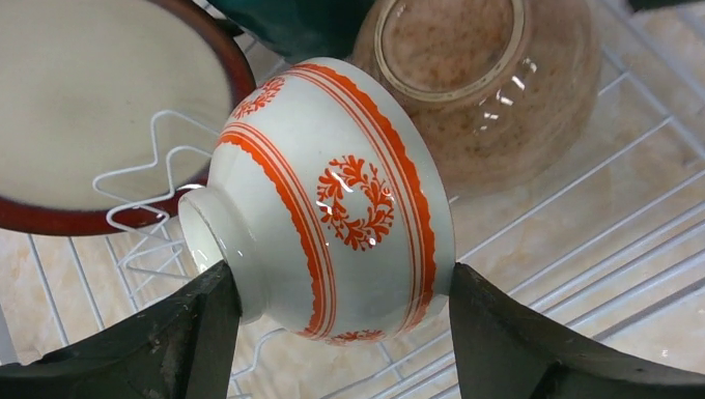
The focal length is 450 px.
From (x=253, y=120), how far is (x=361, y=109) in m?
0.034

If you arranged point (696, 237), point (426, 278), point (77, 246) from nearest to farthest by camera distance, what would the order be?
point (426, 278), point (696, 237), point (77, 246)

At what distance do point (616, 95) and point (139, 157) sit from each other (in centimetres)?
29.3

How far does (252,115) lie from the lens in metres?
0.142

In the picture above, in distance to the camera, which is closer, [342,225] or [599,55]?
[342,225]

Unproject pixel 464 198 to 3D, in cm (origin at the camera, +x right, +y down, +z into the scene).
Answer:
(6.9, 0.0, 27.8)

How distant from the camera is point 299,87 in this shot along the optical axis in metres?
0.140

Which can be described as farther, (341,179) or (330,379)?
(330,379)

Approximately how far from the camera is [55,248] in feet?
1.429

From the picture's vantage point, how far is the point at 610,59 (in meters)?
0.254

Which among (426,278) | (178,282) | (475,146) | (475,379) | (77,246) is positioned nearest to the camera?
(475,379)

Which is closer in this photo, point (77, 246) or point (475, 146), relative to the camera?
point (475, 146)

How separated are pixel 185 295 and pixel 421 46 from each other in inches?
6.02

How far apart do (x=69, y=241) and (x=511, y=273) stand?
0.401m

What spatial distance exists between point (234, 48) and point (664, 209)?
251mm

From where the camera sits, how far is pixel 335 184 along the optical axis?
4.93 inches

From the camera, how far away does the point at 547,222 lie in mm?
258

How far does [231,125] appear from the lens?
14.7 cm

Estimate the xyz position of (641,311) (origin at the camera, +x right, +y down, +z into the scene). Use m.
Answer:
(0.152, 0.059, 0.234)

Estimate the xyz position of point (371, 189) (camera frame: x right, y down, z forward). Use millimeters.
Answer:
(5, -3, 125)

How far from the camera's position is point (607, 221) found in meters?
0.246

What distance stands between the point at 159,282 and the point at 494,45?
1.047 ft

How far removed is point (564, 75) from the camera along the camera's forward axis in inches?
7.66
